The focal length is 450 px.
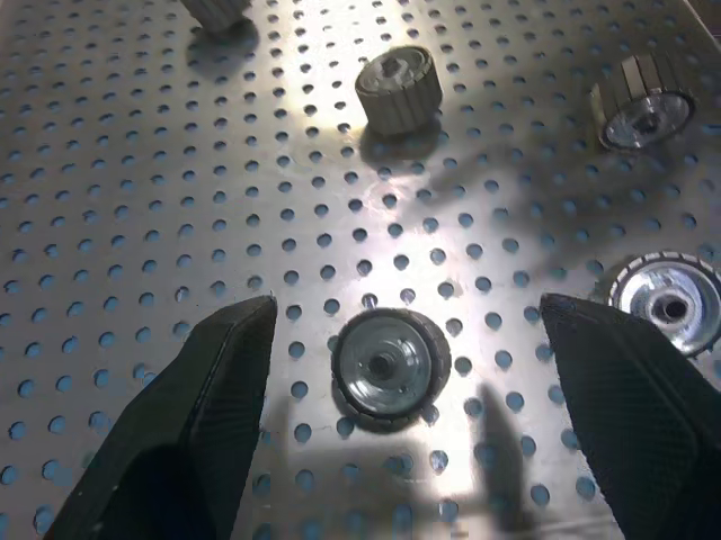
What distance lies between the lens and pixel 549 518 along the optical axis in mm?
135

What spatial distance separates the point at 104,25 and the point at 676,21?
0.318 m

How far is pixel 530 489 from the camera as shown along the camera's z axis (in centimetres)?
13.9

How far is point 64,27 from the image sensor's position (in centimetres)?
25.6

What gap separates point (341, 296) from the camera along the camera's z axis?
0.173 m

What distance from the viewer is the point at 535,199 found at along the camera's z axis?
186mm

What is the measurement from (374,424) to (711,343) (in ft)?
0.364

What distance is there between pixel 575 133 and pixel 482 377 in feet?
0.406

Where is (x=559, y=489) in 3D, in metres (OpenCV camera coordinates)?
(0.062, 0.068, 0.137)

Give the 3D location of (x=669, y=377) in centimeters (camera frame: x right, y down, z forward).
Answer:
(4.7, 1.6, 6.6)

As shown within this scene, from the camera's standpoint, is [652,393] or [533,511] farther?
[533,511]

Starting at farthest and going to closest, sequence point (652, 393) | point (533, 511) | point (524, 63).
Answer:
1. point (524, 63)
2. point (533, 511)
3. point (652, 393)

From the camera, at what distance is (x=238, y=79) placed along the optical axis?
0.230 metres

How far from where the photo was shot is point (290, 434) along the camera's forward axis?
15.2 centimetres

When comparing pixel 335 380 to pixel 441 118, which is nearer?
pixel 335 380

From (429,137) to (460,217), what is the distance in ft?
0.149

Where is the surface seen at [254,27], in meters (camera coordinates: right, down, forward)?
(-0.061, -0.141, 0.248)

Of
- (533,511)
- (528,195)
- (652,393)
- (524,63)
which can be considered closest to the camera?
(652,393)

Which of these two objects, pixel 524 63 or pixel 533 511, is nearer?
pixel 533 511

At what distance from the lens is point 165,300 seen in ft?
0.582

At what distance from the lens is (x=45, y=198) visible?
0.204m

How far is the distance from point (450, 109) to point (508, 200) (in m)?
0.058
